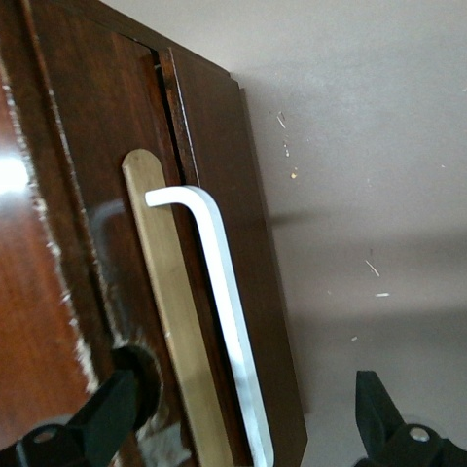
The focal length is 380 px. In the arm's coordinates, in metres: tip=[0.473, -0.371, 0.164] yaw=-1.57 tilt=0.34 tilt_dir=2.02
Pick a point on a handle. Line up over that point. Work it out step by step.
Handle: pixel (233, 322)
Going straight down, the gripper lands at: (317, 265)
Error right in the image ≈ -0.011 m
Error up in the image ≈ 0.019 m (measured parallel to the ground, though from here the point appears below the landing spot)
Image right, in the arm's axes = (cos(yaw), sin(yaw)) = (cos(-1.57), sin(-1.57)) = (0.001, -1.000)
Image up, in the arm's axes = (-sin(yaw), cos(yaw)) = (1.000, 0.001)
Move = error right * image right + error up * image up = -0.011 * (0.001, -1.000) + 0.019 * (1.000, 0.001) = (0.019, 0.011) m
Goal = tip + move = (0.473, -0.371) + (0.019, 0.011) = (0.492, -0.360) m
Distance to move = sqrt(0.019^2 + 0.011^2) = 0.022 m
Lined up before moving (within 0.02 m)? 0.022 >= 0.02, so no
